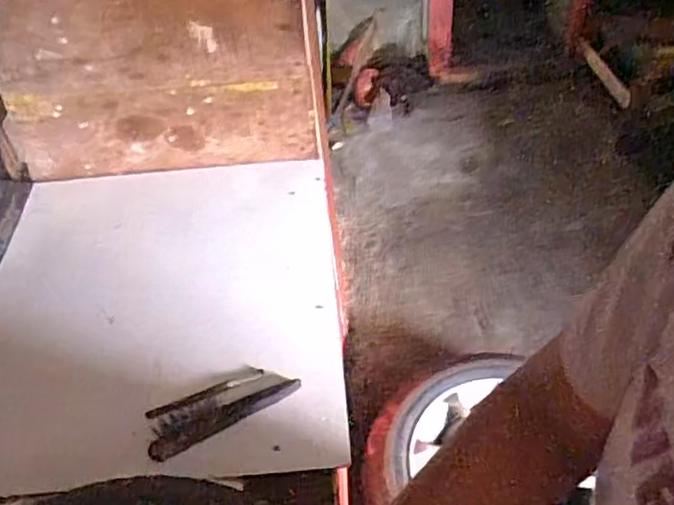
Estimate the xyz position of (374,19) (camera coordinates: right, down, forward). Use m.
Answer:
(0.132, -0.833, 2.303)

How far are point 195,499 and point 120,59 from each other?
735 millimetres

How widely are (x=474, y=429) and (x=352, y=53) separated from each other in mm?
1992

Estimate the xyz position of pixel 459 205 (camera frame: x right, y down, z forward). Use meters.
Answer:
(0.403, -0.155, 2.131)

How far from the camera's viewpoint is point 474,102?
7.926 feet

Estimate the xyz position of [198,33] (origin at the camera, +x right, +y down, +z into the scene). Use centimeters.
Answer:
(-22.2, -35.0, 102.7)

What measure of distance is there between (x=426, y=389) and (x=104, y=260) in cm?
71.9

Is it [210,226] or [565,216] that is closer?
[210,226]

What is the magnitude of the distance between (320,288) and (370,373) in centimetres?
65.7

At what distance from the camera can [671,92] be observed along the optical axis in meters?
2.072

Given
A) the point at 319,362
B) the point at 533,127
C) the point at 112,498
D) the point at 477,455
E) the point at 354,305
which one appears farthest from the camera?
the point at 533,127

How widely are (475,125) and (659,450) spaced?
85.54 inches

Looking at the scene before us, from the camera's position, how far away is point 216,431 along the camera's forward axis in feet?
2.727

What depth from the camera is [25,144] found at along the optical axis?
1.153 m

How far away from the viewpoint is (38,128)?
1.140m

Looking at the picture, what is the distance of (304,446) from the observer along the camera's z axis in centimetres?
81.5

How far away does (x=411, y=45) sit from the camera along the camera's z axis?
2409mm

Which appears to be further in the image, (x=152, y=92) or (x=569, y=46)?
(x=569, y=46)

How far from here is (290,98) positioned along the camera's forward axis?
113.2 cm

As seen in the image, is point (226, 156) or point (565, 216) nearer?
point (226, 156)

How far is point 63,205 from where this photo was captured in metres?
1.157

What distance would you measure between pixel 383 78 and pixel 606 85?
76.7cm

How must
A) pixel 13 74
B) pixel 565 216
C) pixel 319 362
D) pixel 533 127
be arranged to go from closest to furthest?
pixel 319 362
pixel 13 74
pixel 565 216
pixel 533 127
